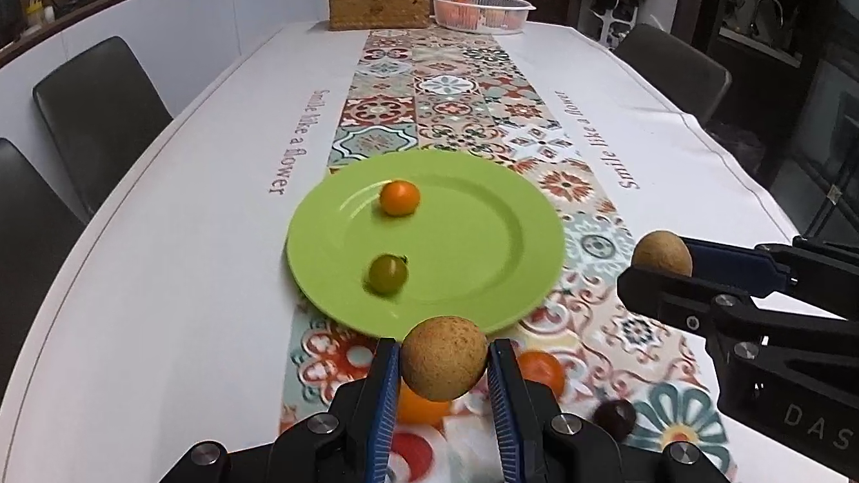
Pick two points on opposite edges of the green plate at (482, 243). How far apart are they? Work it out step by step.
Actual span ≈ 21.5 cm
Edge pixels: (287, 253), (562, 233)
Span in the image = √((562 − 287)² + (253 − 233)²) = 276 px
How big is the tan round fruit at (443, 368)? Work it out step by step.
Actual span ≈ 2.5 cm
Edge pixels: (442, 401), (445, 316)
Span in the image = √((445 − 442)² + (401 − 316)²) = 85 px
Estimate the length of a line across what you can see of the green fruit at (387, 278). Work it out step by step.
Actual span ≈ 2.8 cm
Edge pixels: (387, 254), (387, 295)
Span in the image = 295 − 254 = 41 px
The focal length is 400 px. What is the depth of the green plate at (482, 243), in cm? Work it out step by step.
Distance = focal length × actual span / span in the image = 400 × 21.5 / 276 = 31.2 cm
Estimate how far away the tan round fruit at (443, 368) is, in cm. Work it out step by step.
Distance = focal length × actual span / span in the image = 400 × 2.5 / 85 = 11.8 cm
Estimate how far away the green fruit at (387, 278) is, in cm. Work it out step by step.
Distance = focal length × actual span / span in the image = 400 × 2.8 / 41 = 27.3 cm
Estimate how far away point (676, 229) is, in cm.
35.7
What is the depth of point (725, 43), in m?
1.445
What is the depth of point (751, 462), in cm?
18.3
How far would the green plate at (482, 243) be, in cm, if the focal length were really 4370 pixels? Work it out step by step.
Distance = focal length × actual span / span in the image = 4370 × 21.5 / 276 = 340.4 cm
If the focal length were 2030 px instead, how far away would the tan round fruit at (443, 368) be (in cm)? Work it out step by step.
Distance = focal length × actual span / span in the image = 2030 × 2.5 / 85 = 59.7 cm
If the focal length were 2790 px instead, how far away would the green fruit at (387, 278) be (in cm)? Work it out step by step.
Distance = focal length × actual span / span in the image = 2790 × 2.8 / 41 = 190.5 cm
